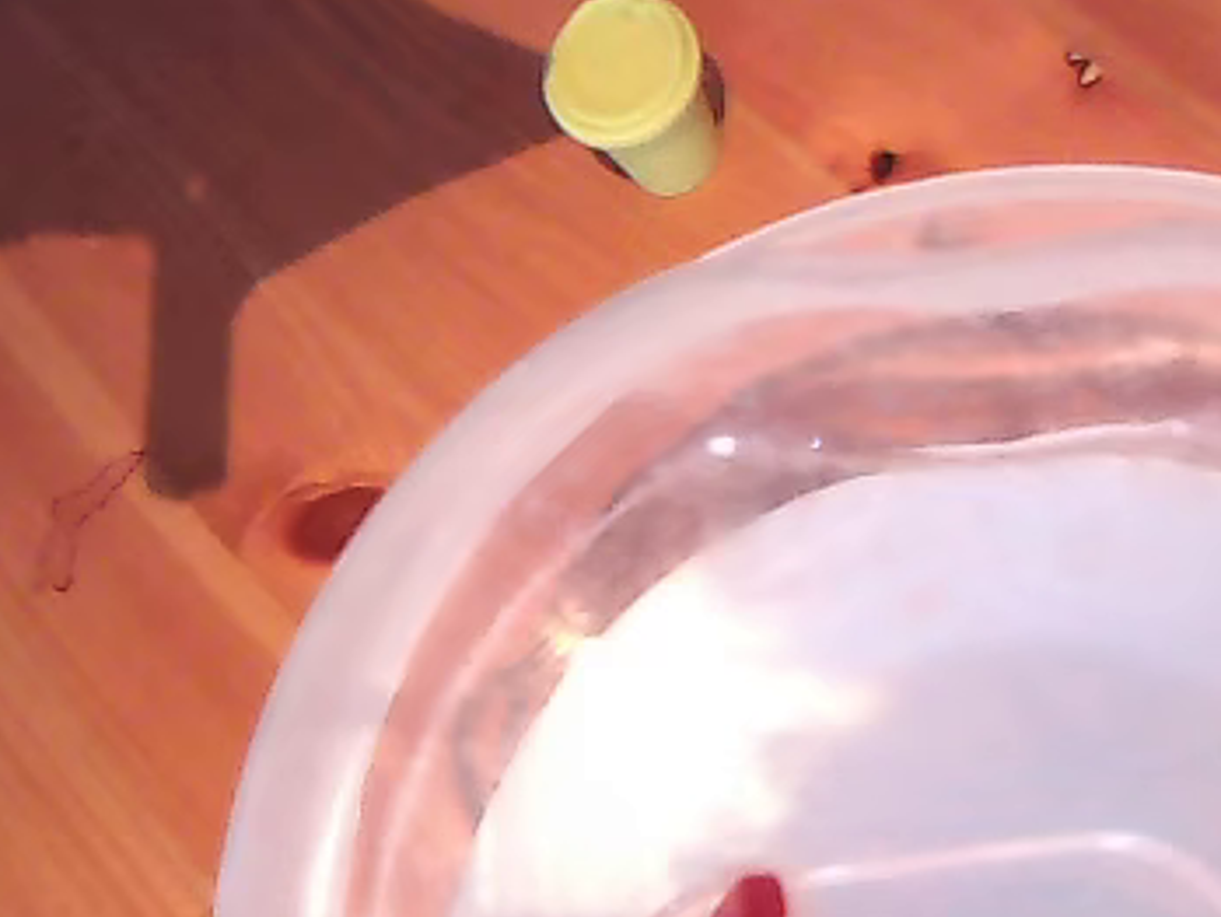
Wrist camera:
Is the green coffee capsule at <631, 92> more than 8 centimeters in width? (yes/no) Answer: No
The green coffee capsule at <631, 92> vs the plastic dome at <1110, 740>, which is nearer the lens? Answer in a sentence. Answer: Of the green coffee capsule at <631, 92> and the plastic dome at <1110, 740>, the camera is closer to the plastic dome.
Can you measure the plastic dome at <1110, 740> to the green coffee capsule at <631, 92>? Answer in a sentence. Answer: distance from the plastic dome at <1110, 740> to the green coffee capsule at <631, 92> is roughly 16.7 centimeters
